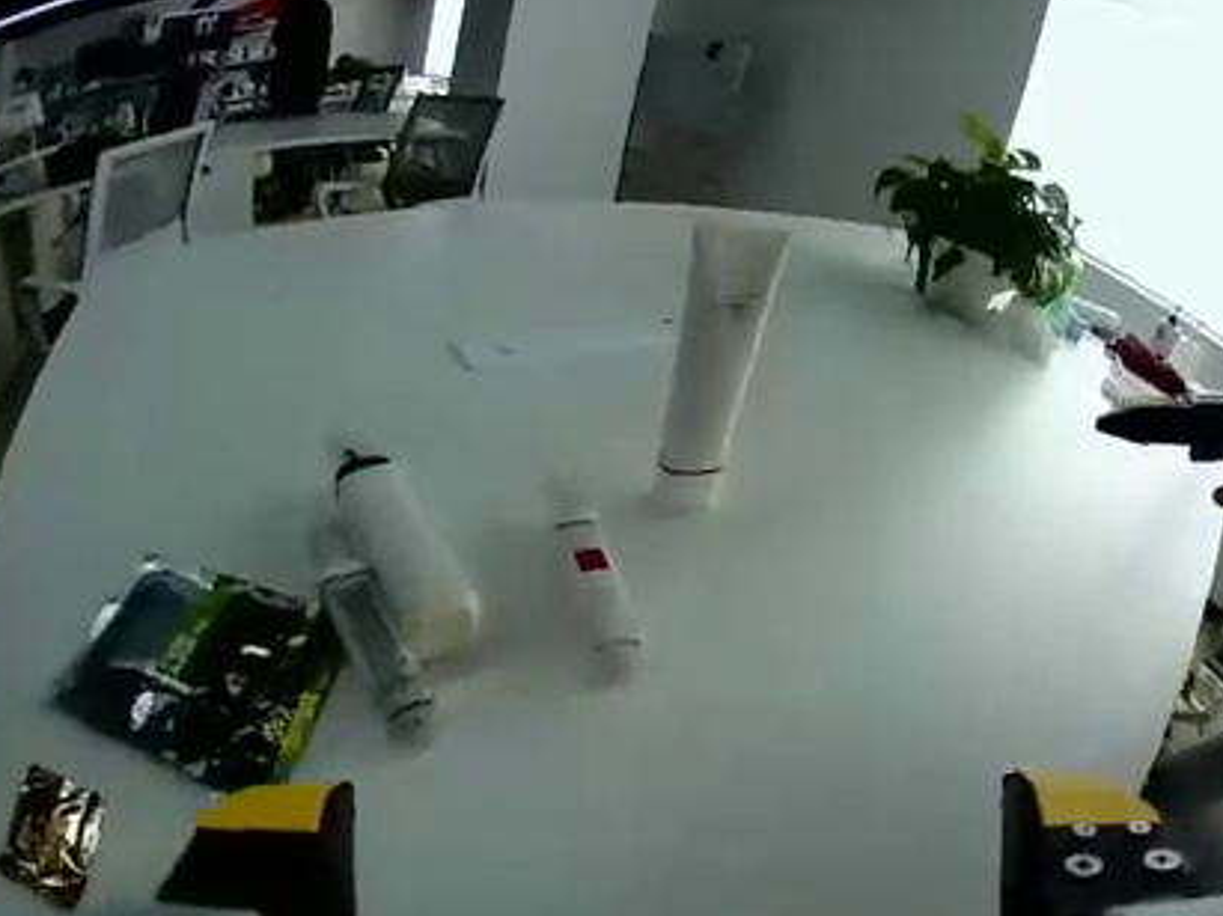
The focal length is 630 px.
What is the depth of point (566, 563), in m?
0.32
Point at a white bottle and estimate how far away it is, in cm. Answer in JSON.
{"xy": [429, 596], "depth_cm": 27.1}
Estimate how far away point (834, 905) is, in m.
0.22
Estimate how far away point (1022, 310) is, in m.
0.97
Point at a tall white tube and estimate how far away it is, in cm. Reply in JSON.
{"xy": [736, 260], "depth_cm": 31.8}
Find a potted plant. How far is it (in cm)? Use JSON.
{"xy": [986, 230], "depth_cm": 90.3}
